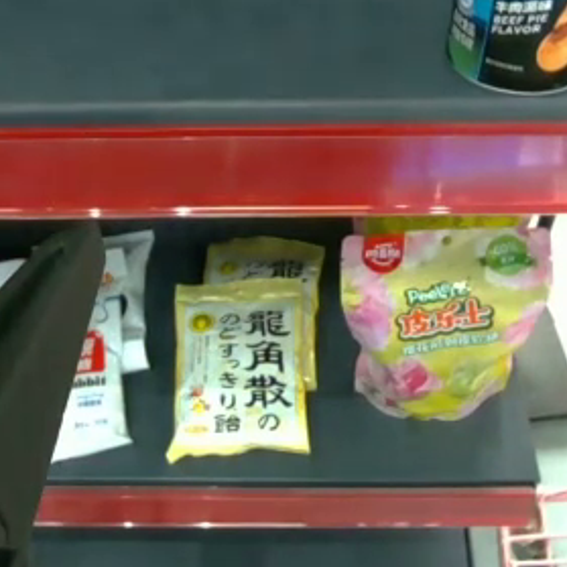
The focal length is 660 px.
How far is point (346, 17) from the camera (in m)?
0.334
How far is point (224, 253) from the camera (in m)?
0.795
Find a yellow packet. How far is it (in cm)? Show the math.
Location: (240, 397)
Edge pixels: (235, 283), (237, 452)
Size in pixels = sqrt((237 - 235)**2 + (452 - 283)**2) = 169 px
Real size ~ 18.9 cm
Depth = focal length * real size / size in pixels = 660 * 18.9 / 169 = 73.8 cm
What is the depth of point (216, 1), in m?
0.349
